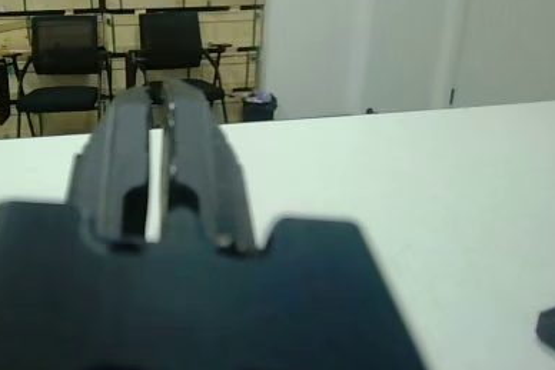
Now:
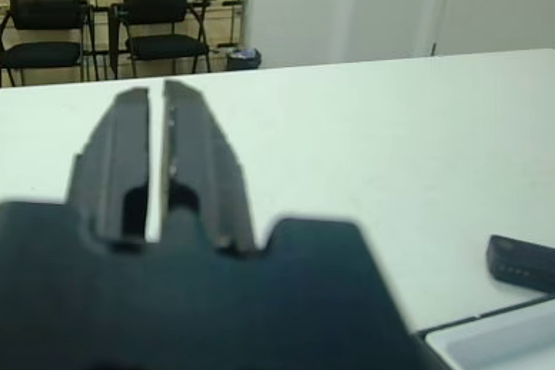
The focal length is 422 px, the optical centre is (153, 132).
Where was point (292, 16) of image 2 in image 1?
[307, 62]
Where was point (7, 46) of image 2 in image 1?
[27, 90]
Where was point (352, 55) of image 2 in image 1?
[368, 100]
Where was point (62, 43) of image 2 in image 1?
[80, 87]
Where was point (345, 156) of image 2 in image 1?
[377, 215]
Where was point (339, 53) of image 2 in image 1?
[355, 98]
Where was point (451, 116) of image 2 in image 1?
[482, 172]
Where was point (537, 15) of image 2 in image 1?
out of view
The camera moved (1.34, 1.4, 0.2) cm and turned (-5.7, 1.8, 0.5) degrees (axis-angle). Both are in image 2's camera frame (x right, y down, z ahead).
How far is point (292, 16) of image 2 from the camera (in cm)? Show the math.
In image 1: (307, 62)
Lens distortion: small
With the camera's turn undone = (307, 62) rotated by (5.7, -1.8, -0.5) degrees = (295, 18)
Shift in x = 295 - 292 = 3 px, too small to triangulate
Estimated depth ≈ 302.4 cm
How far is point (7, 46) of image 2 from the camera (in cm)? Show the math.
In image 1: (27, 90)
Lens distortion: small
With the camera's turn undone = (27, 90) rotated by (5.7, -1.8, -0.5) degrees = (10, 48)
Shift in x = 10 - 7 = 3 px, too small to triangulate
Estimated depth ≈ 290.2 cm
